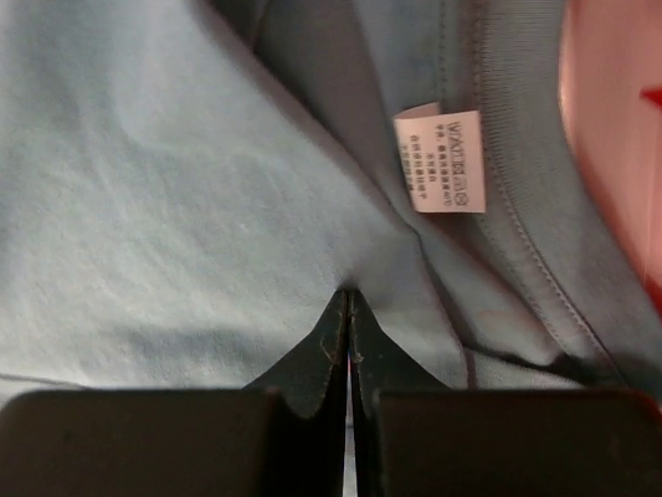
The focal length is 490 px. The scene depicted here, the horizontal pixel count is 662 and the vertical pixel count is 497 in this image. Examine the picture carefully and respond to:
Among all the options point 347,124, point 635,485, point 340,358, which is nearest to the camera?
point 635,485

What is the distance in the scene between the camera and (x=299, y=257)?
13.6 cm

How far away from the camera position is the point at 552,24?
0.100 metres

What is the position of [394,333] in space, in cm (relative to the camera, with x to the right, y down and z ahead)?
(1.9, 2.5, 14.3)

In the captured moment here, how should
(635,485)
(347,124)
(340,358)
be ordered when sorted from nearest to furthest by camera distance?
1. (635,485)
2. (340,358)
3. (347,124)

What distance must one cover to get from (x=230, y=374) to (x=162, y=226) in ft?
0.181

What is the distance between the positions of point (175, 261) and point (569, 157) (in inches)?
4.35

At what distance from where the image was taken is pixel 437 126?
109 mm

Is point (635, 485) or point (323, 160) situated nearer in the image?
point (635, 485)

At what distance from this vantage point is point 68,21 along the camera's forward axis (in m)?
0.115

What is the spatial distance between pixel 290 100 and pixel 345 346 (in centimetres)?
5.8

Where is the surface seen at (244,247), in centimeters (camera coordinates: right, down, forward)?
(-2.4, 0.0, 13.8)

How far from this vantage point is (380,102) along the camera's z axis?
0.113 metres

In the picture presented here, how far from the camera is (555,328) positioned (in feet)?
0.438

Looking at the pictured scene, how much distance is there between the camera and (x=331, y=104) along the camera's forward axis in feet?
0.380

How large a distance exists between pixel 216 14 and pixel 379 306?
85 millimetres

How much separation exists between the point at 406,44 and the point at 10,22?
0.094 meters

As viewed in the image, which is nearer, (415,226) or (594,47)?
(594,47)

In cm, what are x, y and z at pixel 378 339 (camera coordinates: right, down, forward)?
(1.0, 1.9, 10.3)

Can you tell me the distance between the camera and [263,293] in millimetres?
145

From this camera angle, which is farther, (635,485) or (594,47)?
(594,47)

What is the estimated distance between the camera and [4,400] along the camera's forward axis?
18.7cm

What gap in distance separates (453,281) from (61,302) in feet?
0.407
